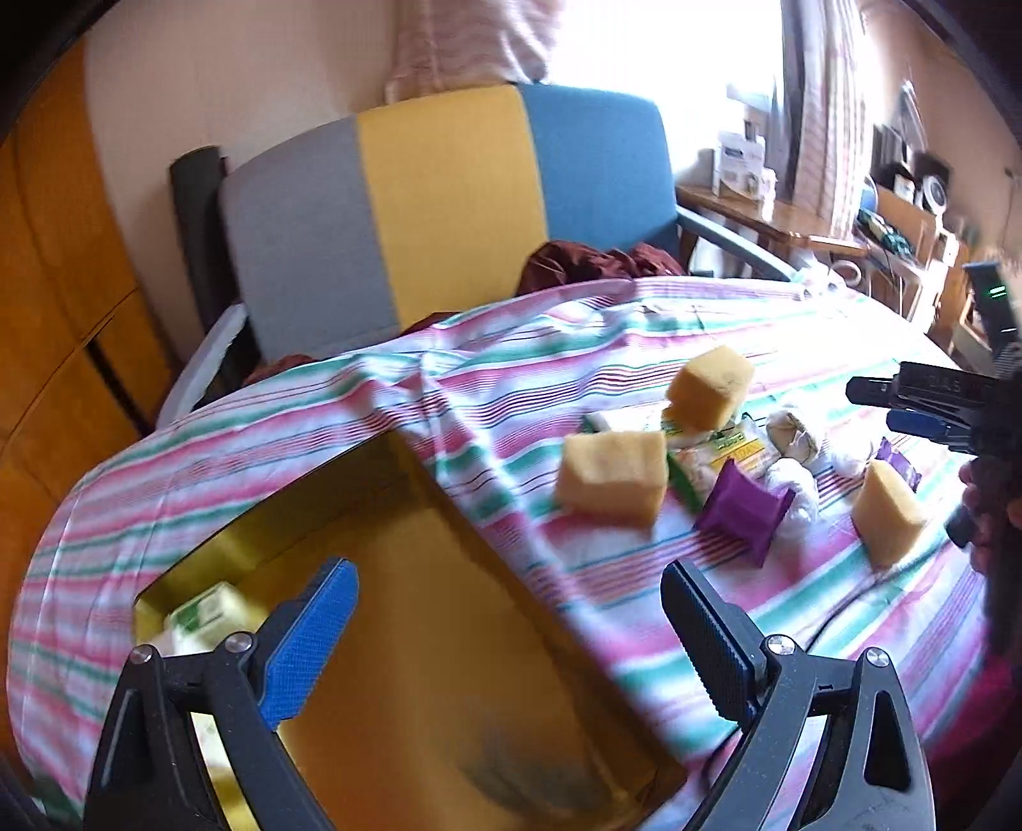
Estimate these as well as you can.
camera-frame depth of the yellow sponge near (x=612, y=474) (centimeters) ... 22.3
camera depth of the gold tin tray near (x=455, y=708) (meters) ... 0.187
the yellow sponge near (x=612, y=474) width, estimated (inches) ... 2.5
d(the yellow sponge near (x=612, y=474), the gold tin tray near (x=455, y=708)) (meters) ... 0.165
